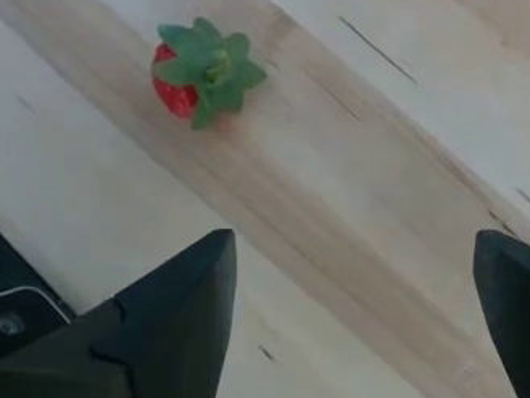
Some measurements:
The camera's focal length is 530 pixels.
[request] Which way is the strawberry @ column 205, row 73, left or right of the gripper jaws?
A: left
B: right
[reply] A
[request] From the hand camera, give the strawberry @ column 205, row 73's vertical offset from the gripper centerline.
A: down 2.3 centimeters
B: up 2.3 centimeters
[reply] B
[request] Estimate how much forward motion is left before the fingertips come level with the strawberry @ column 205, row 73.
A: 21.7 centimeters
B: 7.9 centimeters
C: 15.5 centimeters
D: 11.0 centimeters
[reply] B
